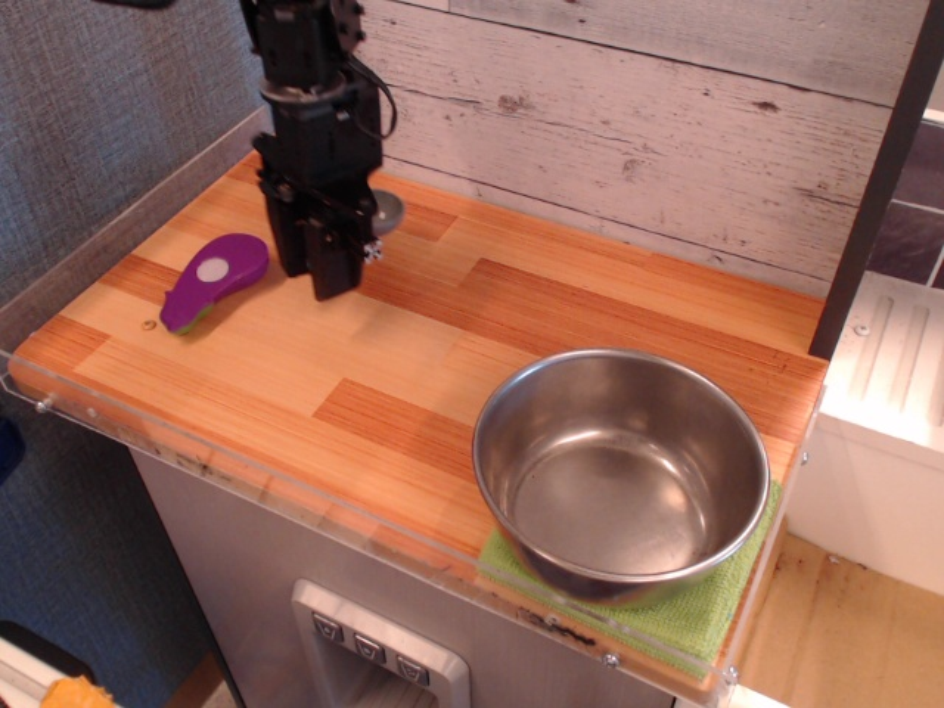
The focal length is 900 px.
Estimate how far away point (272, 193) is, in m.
0.457
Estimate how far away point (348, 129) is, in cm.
43.0
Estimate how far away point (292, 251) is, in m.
0.478
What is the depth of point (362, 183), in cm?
43.0
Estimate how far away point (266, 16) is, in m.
0.390
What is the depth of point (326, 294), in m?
0.458
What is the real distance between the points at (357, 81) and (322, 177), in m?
0.048
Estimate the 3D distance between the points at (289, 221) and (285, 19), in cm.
11.0
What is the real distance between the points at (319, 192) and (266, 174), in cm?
6.6
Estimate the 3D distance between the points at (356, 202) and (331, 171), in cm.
3.1
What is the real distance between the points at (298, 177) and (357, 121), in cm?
3.9
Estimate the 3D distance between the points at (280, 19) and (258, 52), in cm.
2.8
